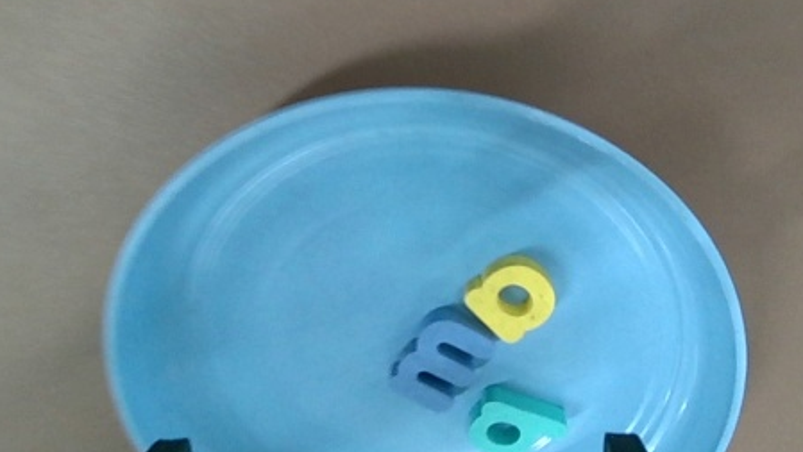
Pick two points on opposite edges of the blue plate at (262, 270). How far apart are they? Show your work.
True size ≈ 19.3 cm
Edges: (104, 347), (746, 347)
Apparent size = 746 − 104 = 642 px
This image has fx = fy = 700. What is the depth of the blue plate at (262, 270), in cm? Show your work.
Depth = focal length × true size ÷ apparent size = 700 × 19.3 ÷ 642 = 21.0 cm
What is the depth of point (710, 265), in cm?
19.3
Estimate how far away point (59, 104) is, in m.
0.21
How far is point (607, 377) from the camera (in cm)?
23.4
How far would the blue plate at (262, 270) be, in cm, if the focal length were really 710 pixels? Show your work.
Depth = focal length × true size ÷ apparent size = 710 × 19.3 ÷ 642 = 21.3 cm
